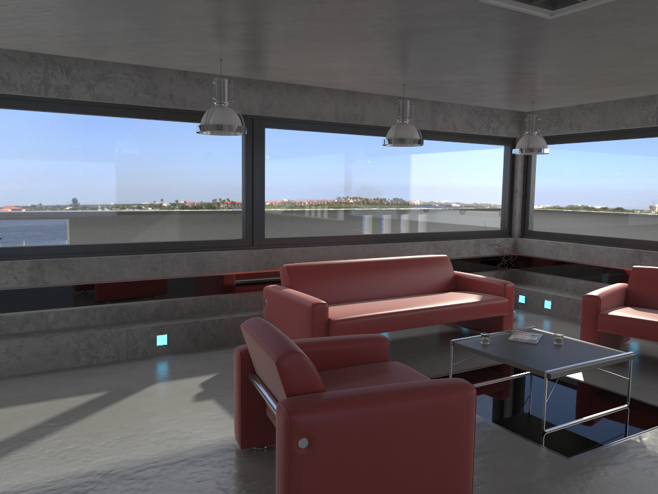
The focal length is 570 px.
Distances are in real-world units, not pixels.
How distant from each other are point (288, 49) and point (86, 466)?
3.02 metres

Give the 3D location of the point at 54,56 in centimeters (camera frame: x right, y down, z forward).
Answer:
(-250, -173, 521)

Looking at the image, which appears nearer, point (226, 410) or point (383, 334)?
point (226, 410)

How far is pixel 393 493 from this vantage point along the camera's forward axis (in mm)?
2787

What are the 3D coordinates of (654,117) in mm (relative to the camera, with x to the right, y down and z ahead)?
(3860, -1536, 6759)

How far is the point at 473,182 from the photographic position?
27.1 ft

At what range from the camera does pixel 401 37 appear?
3.70m

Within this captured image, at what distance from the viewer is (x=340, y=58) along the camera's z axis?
4325 millimetres

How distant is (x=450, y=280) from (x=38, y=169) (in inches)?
179

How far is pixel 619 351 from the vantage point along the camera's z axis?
4470 mm

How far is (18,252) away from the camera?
208 inches

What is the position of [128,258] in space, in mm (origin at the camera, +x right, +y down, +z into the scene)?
(-2005, 113, 5708)

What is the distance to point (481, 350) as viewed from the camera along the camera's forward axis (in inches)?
175

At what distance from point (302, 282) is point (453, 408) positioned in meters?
3.10

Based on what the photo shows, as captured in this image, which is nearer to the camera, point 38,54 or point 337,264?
point 38,54

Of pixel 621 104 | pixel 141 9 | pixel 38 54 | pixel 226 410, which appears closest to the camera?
pixel 141 9

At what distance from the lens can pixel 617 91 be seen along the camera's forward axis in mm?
5516

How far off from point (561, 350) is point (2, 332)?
4.85 meters

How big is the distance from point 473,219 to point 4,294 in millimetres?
6010

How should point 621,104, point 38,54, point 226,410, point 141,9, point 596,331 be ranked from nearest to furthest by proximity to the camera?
point 141,9
point 226,410
point 38,54
point 596,331
point 621,104

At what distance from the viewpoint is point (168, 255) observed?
5.91 metres

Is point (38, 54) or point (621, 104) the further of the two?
point (621, 104)

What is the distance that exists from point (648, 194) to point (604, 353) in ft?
11.6
